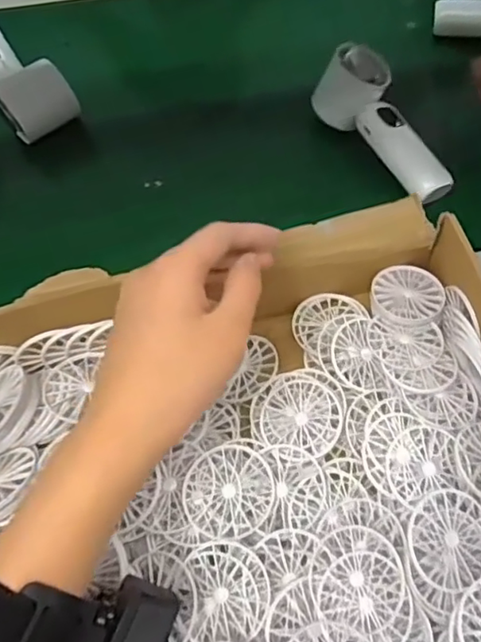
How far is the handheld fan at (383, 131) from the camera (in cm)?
48.5
